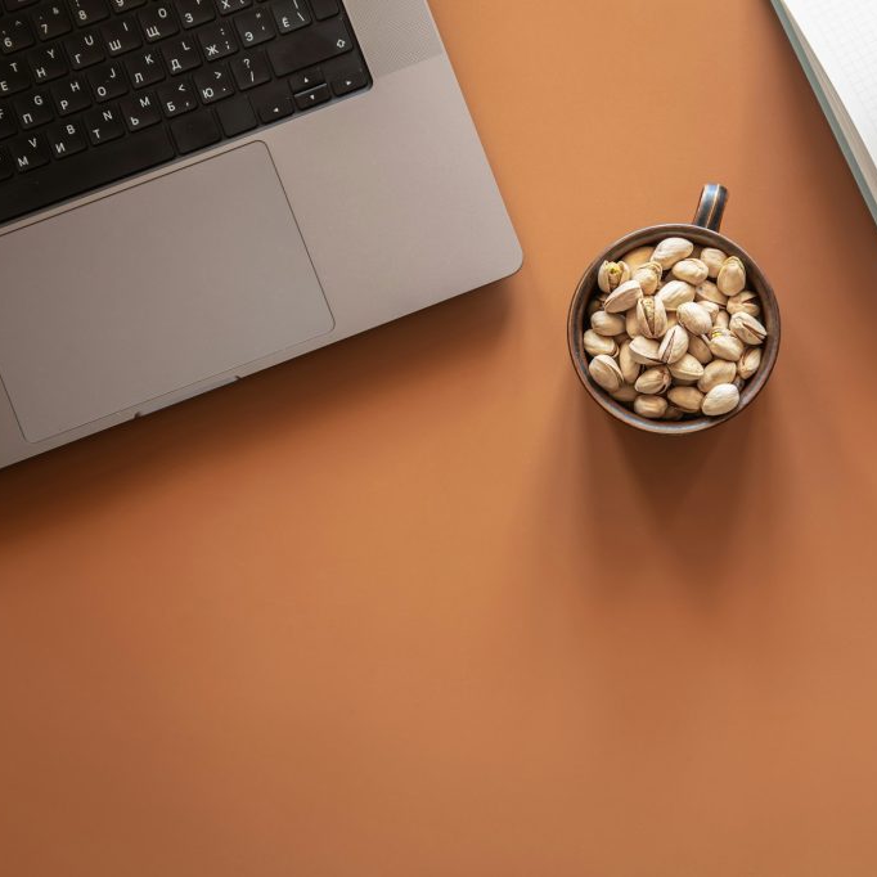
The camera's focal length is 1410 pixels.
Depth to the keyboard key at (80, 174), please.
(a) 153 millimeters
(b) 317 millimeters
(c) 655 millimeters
c
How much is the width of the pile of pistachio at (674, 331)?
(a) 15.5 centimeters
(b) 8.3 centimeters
b
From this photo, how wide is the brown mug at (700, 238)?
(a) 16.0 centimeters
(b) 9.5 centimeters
b
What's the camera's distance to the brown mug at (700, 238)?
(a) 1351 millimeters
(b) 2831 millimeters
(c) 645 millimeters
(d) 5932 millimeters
c
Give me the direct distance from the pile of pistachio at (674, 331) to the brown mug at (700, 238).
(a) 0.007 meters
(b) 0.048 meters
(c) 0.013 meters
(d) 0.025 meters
b
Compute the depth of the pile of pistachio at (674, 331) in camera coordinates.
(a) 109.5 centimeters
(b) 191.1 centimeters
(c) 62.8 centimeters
c
